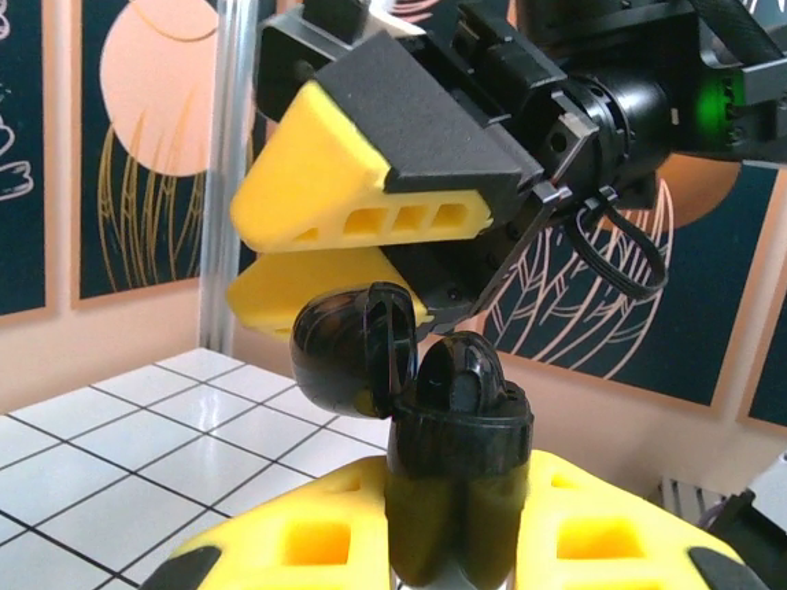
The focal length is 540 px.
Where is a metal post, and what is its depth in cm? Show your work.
Position in the image: (236, 165)
Opposite edges: (210, 154), (245, 157)
Span in pixels = sqrt((245 - 210)^2 + (157 - 154)^2) = 35 px
Real span ≈ 5.4 cm
Depth = focal length * real span / span in pixels = 540 * 5.4 / 35 = 83.3 cm
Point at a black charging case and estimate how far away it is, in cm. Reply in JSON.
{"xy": [453, 480], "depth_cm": 6.8}
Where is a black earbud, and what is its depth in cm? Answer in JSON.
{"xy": [466, 378], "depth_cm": 7.2}
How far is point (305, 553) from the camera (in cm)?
7.1
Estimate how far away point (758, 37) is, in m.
0.212
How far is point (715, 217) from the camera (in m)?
0.646
